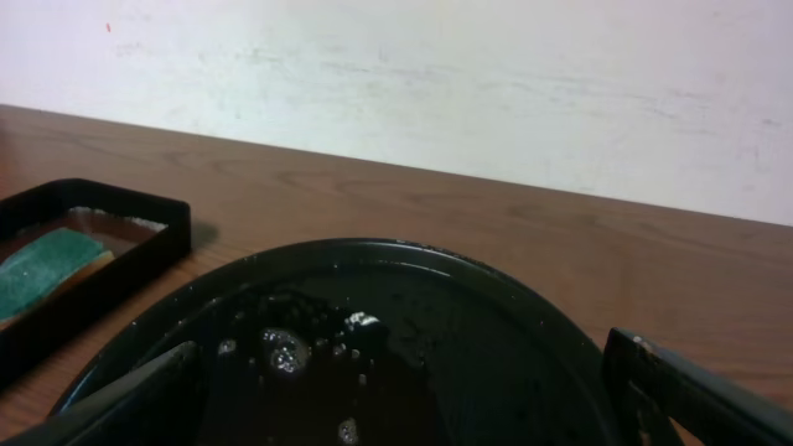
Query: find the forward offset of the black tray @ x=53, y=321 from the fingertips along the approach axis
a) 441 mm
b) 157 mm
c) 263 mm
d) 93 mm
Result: b)
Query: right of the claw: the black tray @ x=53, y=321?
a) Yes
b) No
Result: b)
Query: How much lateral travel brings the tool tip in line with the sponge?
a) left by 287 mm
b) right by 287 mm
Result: a)
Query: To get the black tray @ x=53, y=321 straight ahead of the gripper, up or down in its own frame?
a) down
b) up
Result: a)
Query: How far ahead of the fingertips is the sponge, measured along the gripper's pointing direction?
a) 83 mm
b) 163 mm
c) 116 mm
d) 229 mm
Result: d)
